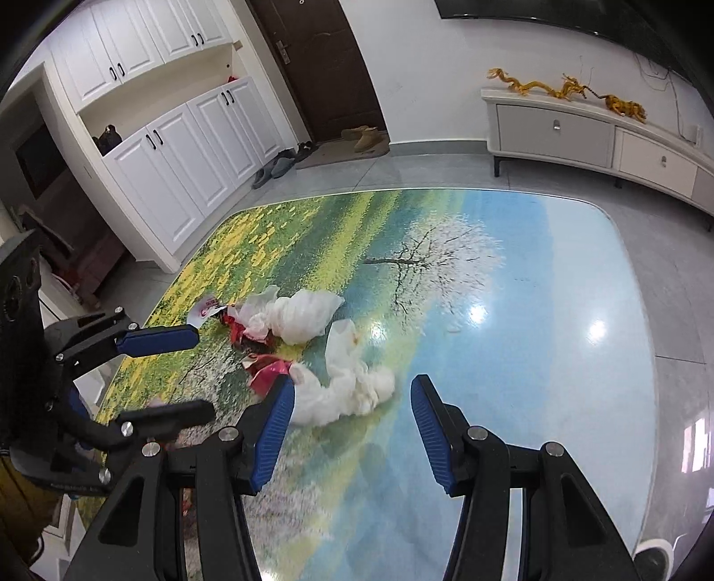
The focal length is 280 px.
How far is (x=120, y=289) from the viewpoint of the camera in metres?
1.904

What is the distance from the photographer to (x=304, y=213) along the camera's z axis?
1.155 feet

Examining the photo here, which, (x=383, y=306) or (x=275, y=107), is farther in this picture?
(x=275, y=107)

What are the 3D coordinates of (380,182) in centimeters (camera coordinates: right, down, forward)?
(15.0, -67.5, 132.8)

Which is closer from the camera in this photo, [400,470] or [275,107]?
[400,470]

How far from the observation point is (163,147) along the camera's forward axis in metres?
1.190

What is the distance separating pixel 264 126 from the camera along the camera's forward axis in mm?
1865

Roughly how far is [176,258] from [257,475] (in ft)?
6.104

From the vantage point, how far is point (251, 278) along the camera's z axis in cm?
29.9

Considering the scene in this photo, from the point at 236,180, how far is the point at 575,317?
2183mm

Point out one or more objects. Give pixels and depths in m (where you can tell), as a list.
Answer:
- dark door [321, 67]
- table [535, 335]: 0.154 m

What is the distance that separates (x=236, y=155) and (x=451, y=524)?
7.452 ft

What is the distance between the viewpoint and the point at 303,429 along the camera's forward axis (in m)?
0.170

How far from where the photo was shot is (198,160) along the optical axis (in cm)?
145.1

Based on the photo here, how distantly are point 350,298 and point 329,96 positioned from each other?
7.747 ft

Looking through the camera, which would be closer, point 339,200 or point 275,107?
point 339,200

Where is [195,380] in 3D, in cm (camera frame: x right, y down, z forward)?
(-15.2, 6.7, 23.1)

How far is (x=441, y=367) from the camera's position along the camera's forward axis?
0.167m
